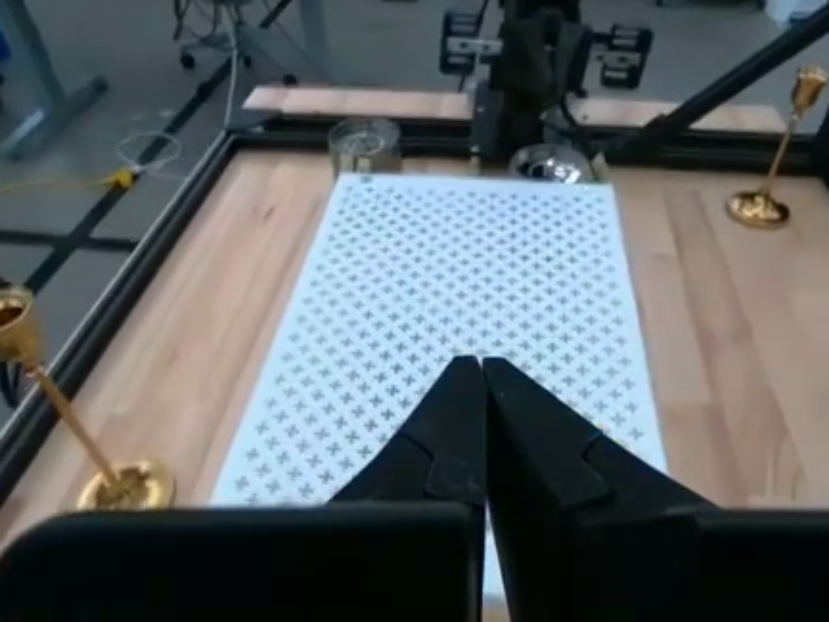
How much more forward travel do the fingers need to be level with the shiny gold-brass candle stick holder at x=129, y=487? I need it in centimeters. Approximately 26 centimeters
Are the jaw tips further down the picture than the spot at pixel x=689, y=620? No
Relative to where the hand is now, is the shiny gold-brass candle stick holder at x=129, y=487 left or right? Left
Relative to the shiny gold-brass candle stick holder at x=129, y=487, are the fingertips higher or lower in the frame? Higher
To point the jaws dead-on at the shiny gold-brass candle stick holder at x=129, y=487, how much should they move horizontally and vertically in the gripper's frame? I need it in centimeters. Left: 22 centimeters and down: 23 centimeters
